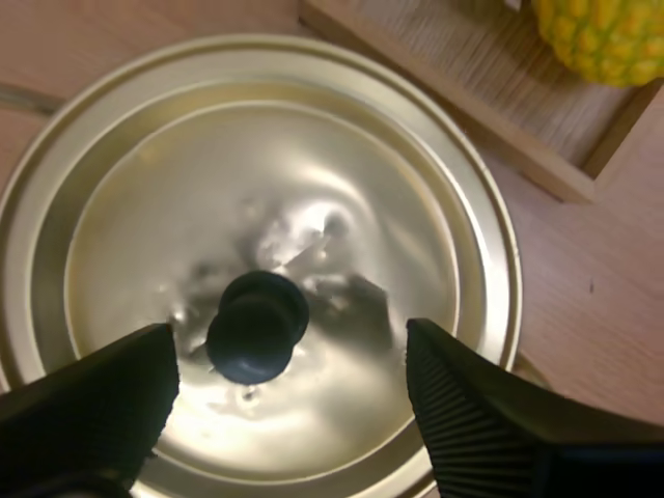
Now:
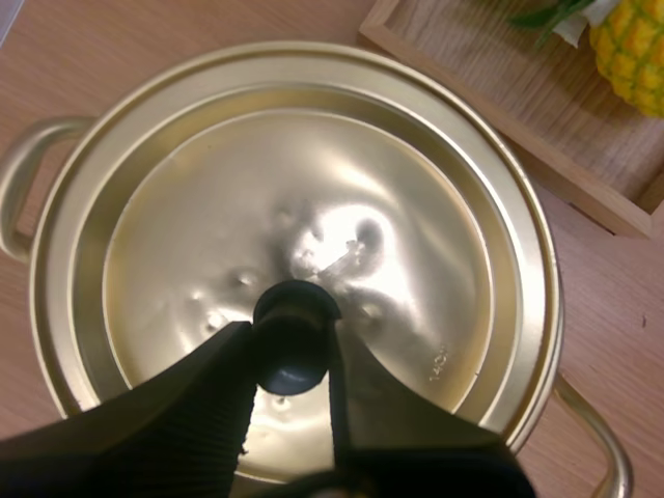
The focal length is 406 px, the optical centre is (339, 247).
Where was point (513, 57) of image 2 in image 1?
[458, 22]
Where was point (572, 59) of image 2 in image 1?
[518, 24]
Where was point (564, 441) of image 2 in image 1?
hidden
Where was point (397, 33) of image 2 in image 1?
[341, 0]
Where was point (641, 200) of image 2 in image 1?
[586, 166]
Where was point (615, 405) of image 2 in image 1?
[565, 368]
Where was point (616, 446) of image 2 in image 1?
hidden
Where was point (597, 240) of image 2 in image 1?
[545, 208]
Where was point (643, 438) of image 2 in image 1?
[590, 398]
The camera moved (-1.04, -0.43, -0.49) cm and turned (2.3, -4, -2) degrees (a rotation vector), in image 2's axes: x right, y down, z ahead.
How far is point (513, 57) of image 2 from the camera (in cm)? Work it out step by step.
Match in image 1: (458, 22)
Lens distortion: small
Corrected for the turn = (458, 22) rotated by (-2.3, 4, 2) degrees = (494, 43)
Disparity in x = 494 - 513 = -19 px
Pixels from centre = 494 - 339 = 155 px
Depth = (focal length · move right - pixels from centre · move ahead) / disparity = (406 · (-1.04) - 155 · (-0.49)) / (-19) = (-422.24 - (-75.95)) / (-19) = -346.29 / (-19) = 18.2 cm
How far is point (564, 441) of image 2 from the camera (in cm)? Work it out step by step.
Match in image 1: hidden, so can't triangulate
Depth by eye ≈ 21.5 cm
